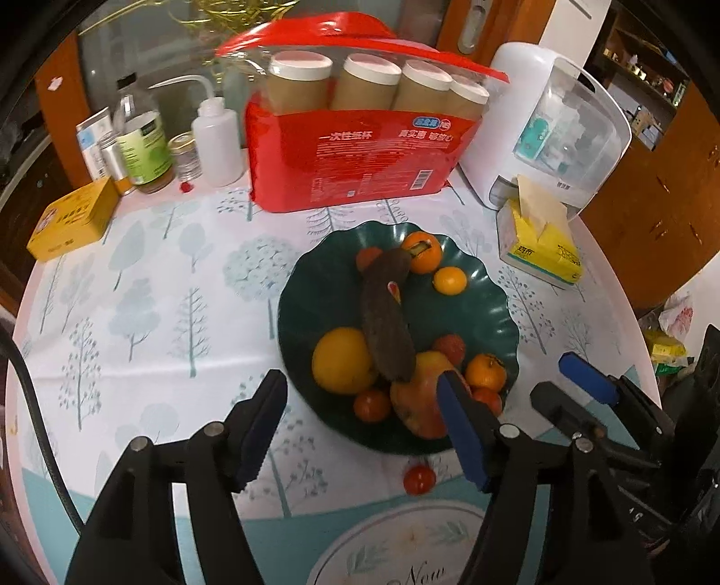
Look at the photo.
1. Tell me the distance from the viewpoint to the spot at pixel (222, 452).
2.7 in
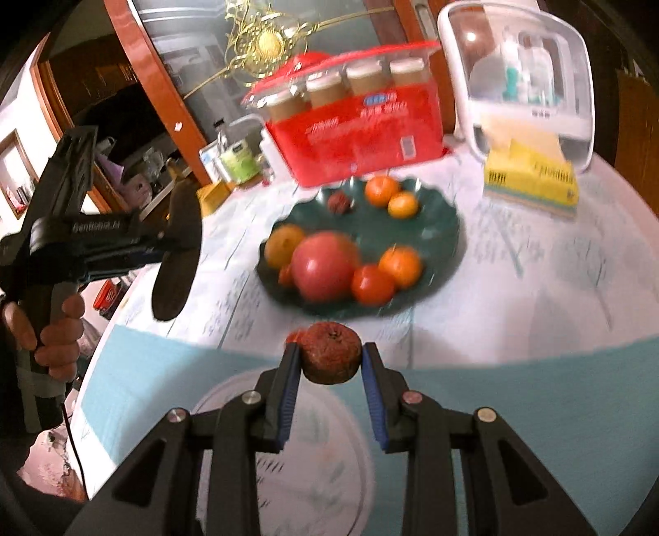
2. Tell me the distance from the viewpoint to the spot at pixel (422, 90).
10.8 in
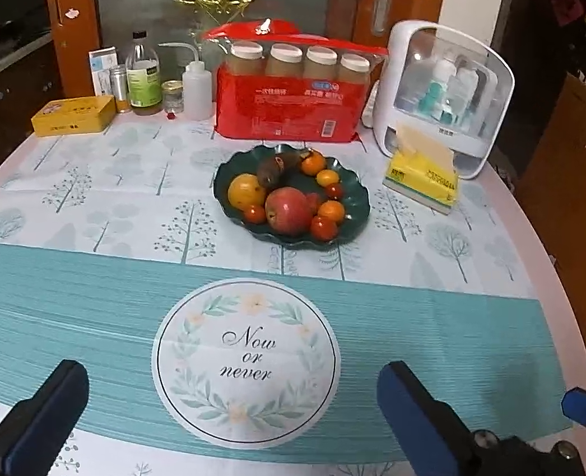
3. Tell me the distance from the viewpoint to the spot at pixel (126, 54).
26.6 in
